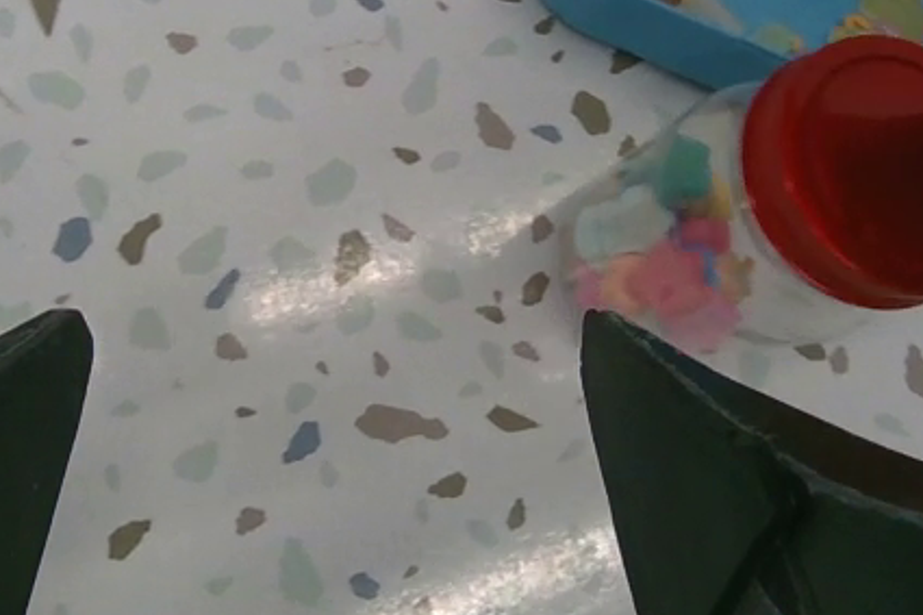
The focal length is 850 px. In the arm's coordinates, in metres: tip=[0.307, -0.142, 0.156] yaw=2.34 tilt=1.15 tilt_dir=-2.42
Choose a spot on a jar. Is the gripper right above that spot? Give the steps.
Jar: pixel (882, 168)
Spot straight below the gripper: (295, 390)
Offset right in the picture ≈ 0.125 m
Offset up in the picture ≈ 0.041 m
Picture right, in the arm's axes = (cos(yaw), sin(yaw)) = (cos(2.34), sin(2.34)) = (-0.696, 0.718)
Picture up, in the arm's axes = (-sin(yaw), cos(yaw)) = (-0.718, -0.696)
Move = offset right · picture right + offset up · picture up = 0.125 · (-0.696, 0.718) + 0.041 · (-0.718, -0.696) = (-0.116, 0.061) m
New position = tip + move = (0.307, -0.142) + (-0.116, 0.061) = (0.191, -0.081) m
Length of the move = √((-0.116)² + 0.061²) = 0.131 m
Lined up (within 0.02 m)? 0.131 ≥ 0.02, so no
